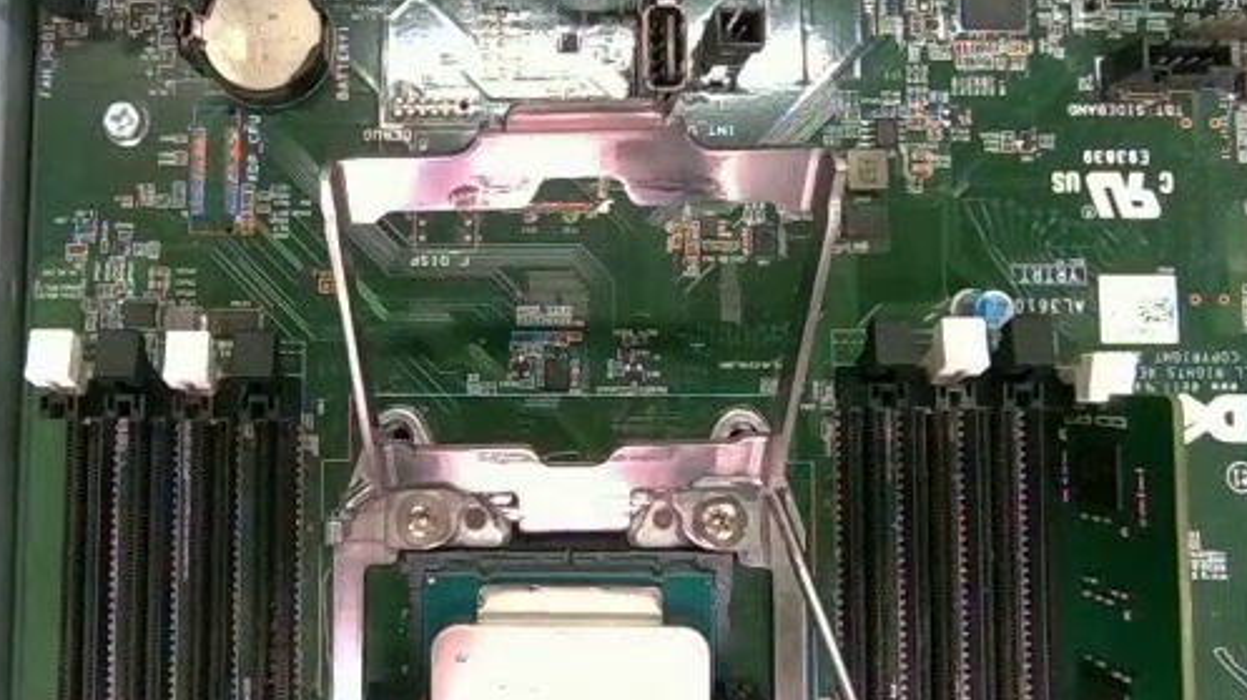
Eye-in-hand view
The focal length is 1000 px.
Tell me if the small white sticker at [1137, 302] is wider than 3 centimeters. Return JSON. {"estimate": false}
